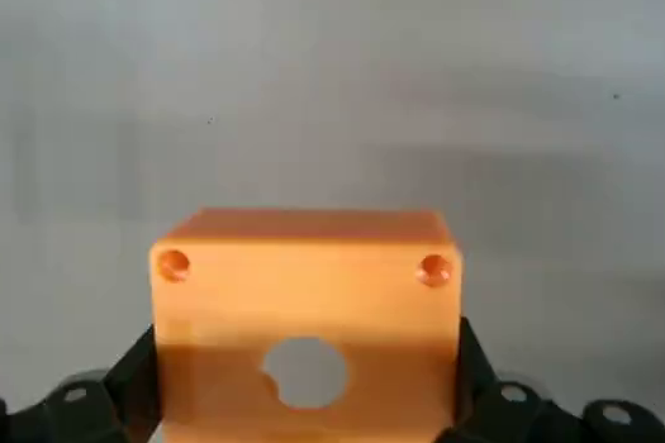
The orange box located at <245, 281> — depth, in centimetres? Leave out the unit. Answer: 11.9
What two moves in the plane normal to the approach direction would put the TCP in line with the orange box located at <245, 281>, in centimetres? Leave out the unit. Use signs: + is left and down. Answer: (1.5, -2.8)
